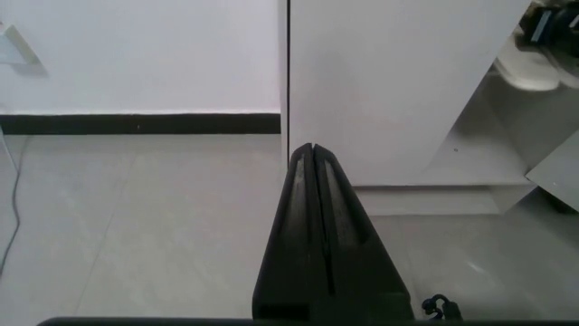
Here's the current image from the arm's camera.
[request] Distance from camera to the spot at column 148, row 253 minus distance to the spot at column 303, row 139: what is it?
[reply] 17.8 cm
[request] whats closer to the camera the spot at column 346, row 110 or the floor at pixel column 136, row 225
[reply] the spot at column 346, row 110
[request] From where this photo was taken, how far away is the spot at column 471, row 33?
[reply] 35.4 cm
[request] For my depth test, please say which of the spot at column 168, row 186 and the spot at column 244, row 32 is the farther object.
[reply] the spot at column 168, row 186
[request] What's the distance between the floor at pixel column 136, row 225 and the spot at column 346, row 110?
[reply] 57.4 cm
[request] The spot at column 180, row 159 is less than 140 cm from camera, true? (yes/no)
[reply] yes
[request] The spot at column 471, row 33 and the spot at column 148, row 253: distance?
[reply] 72.7 cm
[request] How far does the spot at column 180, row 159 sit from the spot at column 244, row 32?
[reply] 38.6 cm
